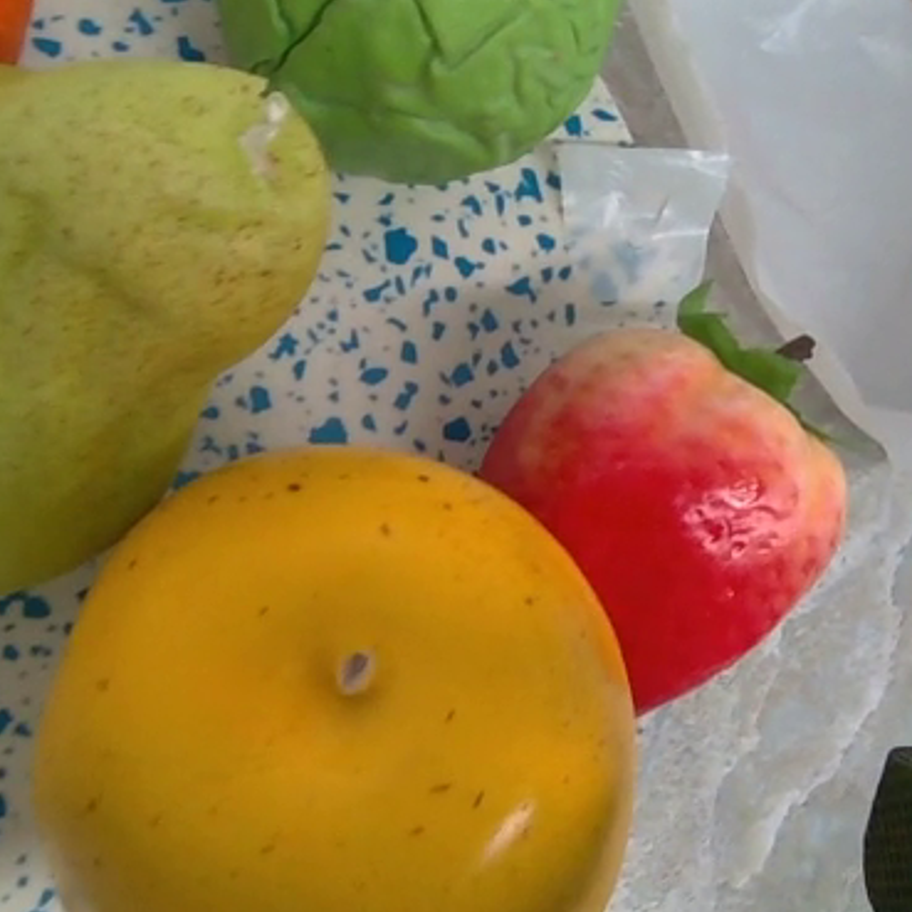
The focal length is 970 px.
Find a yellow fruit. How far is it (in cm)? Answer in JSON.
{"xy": [337, 752], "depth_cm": 9.6}
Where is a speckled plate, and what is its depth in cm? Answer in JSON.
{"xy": [458, 332], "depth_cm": 19.6}
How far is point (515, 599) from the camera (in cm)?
10.8
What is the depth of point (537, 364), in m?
0.203
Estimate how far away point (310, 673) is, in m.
0.099
